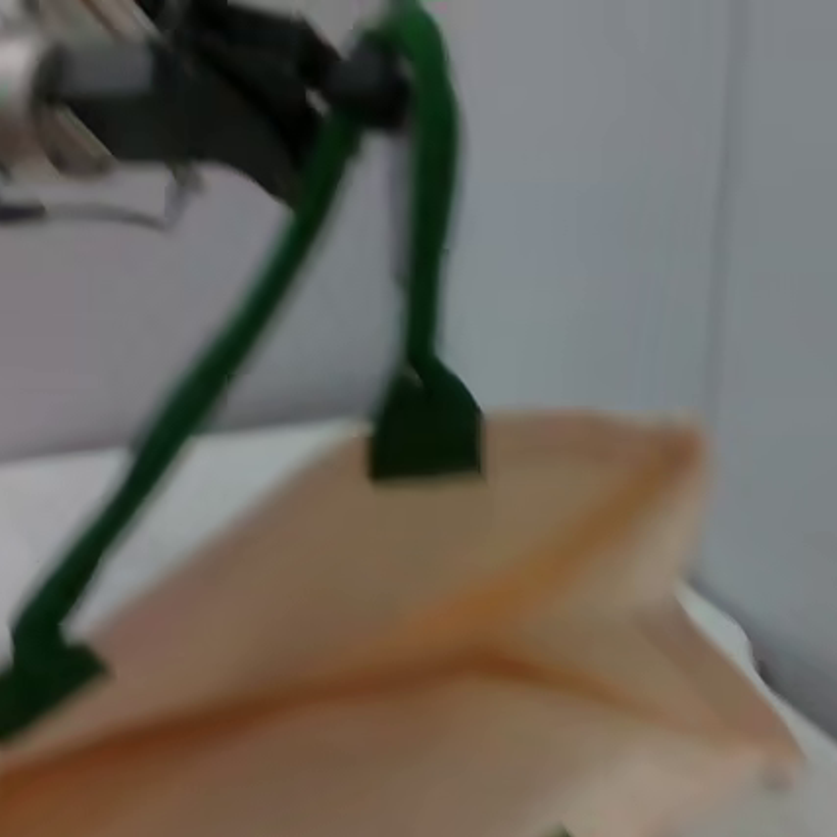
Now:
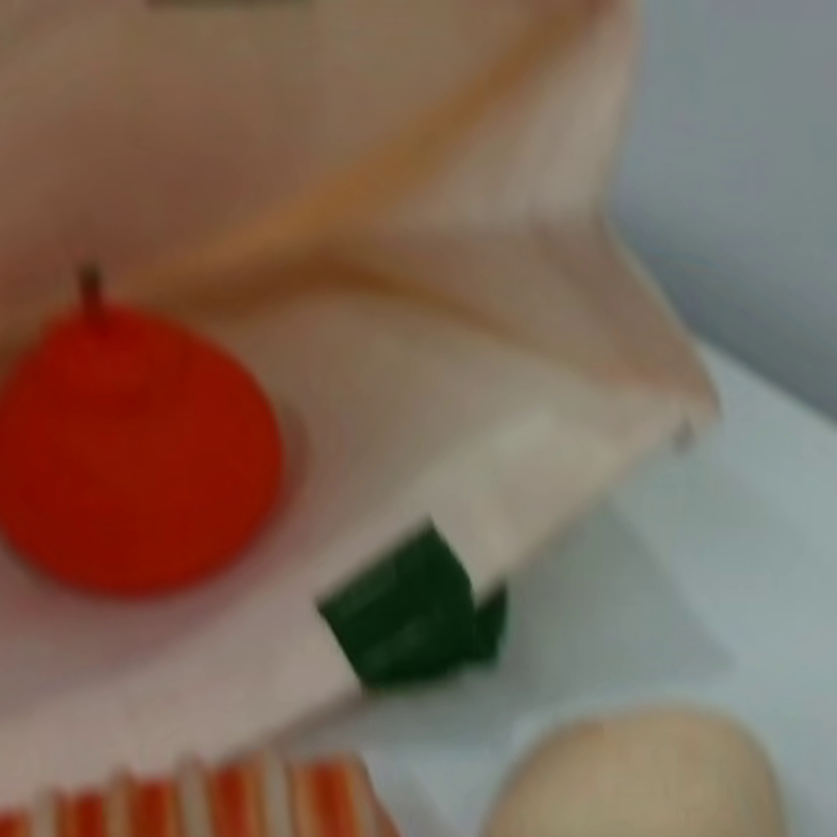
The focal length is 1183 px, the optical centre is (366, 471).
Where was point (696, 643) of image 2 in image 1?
out of view
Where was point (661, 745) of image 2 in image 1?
out of view
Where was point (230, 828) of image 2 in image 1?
out of view
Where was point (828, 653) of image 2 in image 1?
out of view
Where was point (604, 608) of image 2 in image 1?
out of view
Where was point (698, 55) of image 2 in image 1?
out of view
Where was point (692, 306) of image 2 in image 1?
out of view
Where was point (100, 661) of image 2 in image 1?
out of view
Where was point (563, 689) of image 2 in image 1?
out of view
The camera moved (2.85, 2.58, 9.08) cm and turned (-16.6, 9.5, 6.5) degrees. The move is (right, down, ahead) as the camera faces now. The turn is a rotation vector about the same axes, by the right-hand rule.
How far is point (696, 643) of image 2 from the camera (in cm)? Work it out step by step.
In image 1: out of view, so can't triangulate
Estimated depth ~ 32.3 cm
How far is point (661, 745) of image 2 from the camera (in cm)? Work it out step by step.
In image 1: out of view, so can't triangulate
Estimated depth ~ 24.0 cm
